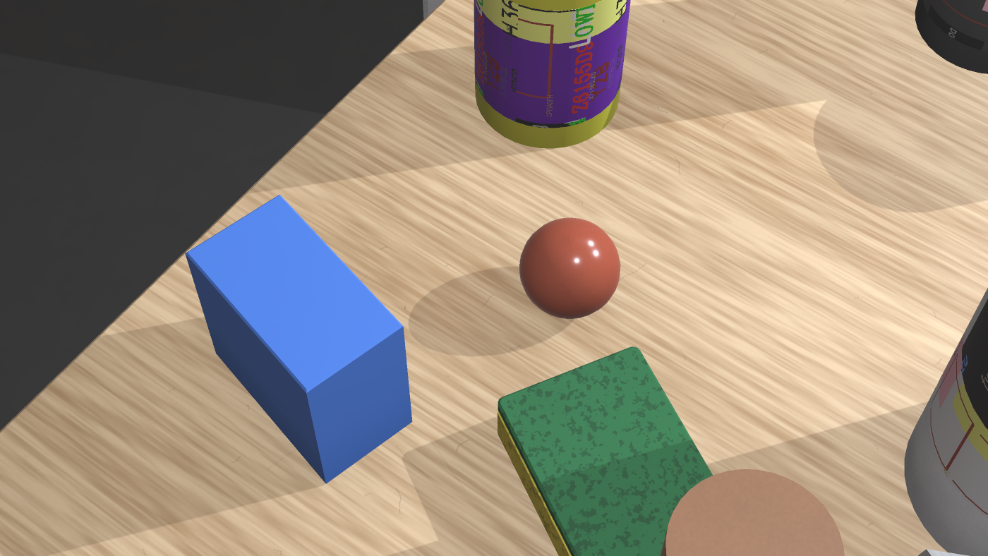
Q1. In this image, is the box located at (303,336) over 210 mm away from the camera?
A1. yes

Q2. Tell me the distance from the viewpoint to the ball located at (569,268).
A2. 590 mm or so.

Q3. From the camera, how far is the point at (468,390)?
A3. Roughly 603 mm.

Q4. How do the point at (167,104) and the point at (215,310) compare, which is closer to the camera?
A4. The point at (215,310), by the look of it.

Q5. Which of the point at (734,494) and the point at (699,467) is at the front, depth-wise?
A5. The point at (734,494), I think.

